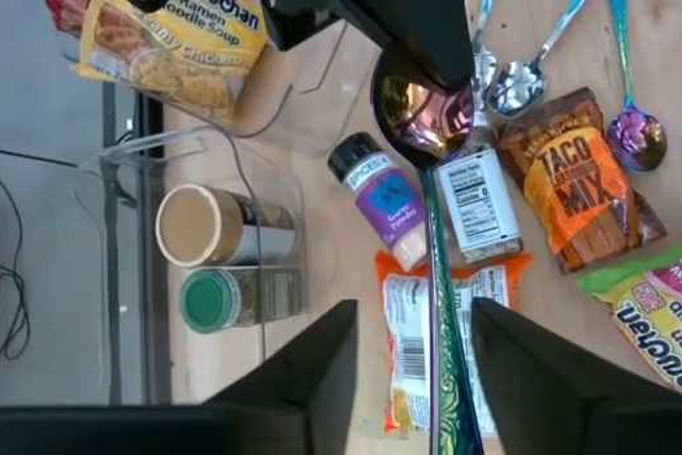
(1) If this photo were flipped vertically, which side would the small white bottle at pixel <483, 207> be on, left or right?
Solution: right
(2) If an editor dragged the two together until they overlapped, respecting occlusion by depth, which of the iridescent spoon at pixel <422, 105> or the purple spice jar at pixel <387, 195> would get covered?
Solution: the purple spice jar
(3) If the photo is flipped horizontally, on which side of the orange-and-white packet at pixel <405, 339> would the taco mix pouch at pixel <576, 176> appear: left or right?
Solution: left
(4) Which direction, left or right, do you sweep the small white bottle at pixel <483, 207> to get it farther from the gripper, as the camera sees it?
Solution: right
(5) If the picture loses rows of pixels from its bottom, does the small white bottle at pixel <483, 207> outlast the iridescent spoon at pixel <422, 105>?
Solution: no
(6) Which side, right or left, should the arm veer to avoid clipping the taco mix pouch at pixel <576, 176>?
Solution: left
